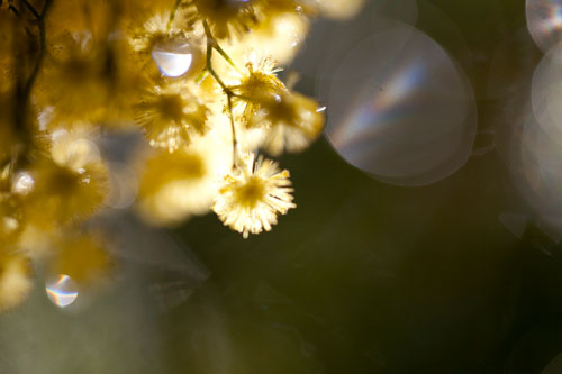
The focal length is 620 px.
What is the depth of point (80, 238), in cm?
6.3
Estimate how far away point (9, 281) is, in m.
0.063
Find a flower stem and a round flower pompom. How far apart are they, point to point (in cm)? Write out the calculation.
Flower stem: pixel (219, 81), depth: about 6.0 cm
Round flower pompom: pixel (254, 195), depth: about 6.0 cm
Gap in the image plane: about 1.2 cm
Depth gap = 6.0 - 6.0 = 0.0 cm
Distance = sqrt(gap in the image plane^2 + depth gap^2) = sqrt(1.2^2 + 0.0^2) = 1.2 cm
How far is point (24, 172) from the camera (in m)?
0.061
